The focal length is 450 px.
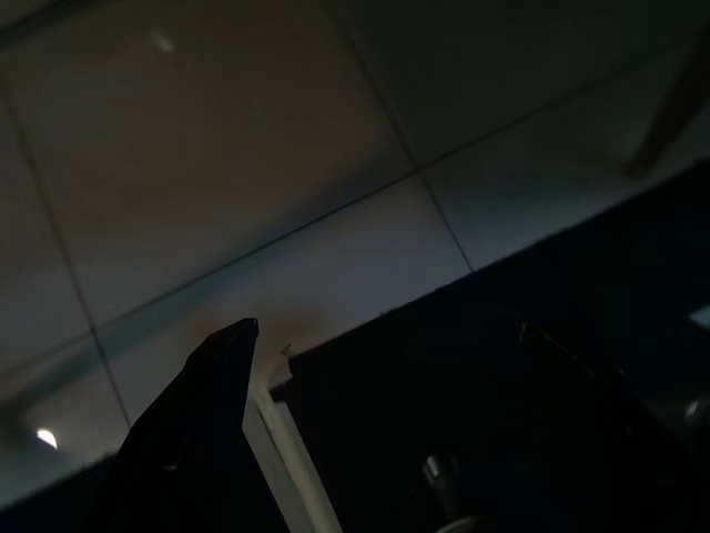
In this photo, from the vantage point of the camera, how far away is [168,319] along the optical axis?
0.540 metres

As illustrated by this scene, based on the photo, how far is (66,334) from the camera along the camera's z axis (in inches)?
21.66

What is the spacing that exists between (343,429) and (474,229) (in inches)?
10.57

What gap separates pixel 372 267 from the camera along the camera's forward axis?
52.5cm

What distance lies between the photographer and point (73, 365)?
0.542m

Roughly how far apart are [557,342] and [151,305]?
53.4 centimetres

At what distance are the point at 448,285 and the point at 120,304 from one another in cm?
39.6

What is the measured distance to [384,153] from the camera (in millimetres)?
550

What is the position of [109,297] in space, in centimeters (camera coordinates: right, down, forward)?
(-30.8, 4.1, 55.3)

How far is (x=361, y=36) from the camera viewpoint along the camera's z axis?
577mm

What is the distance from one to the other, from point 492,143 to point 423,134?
0.082 m

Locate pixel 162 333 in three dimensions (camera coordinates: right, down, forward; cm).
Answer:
(-23.5, 8.3, 53.7)

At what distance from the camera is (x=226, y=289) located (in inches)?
21.22

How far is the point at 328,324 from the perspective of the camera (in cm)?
51.6

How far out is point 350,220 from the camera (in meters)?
0.539

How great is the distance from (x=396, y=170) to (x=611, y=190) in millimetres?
246

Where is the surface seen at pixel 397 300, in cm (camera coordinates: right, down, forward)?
(4.4, 4.1, 51.4)

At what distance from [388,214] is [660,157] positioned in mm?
315
